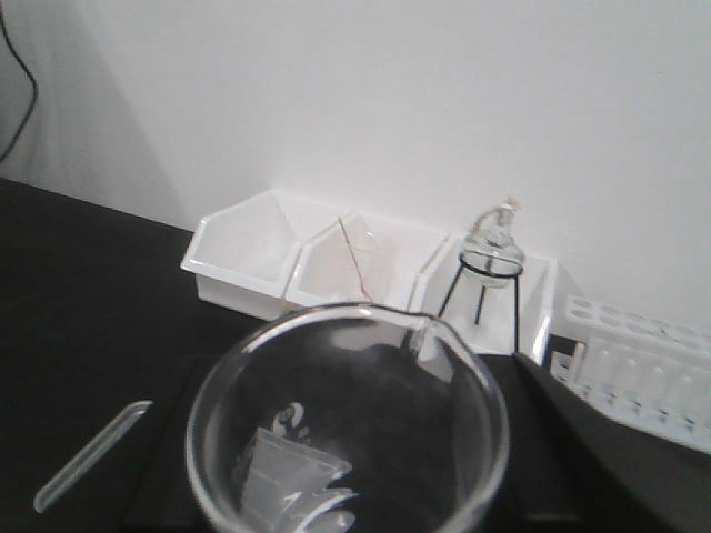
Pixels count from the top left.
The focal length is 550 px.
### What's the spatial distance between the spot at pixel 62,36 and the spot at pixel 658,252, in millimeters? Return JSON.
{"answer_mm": 1025}

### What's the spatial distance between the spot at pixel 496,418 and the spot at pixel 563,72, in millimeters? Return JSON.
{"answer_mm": 701}

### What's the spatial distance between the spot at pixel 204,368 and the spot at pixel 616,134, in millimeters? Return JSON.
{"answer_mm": 717}

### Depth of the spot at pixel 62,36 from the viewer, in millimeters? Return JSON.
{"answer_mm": 977}

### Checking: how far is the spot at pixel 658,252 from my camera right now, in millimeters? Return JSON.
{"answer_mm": 724}

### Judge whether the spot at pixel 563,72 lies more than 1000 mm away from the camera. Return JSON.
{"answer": false}

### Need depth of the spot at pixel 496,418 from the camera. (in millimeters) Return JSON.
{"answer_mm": 96}

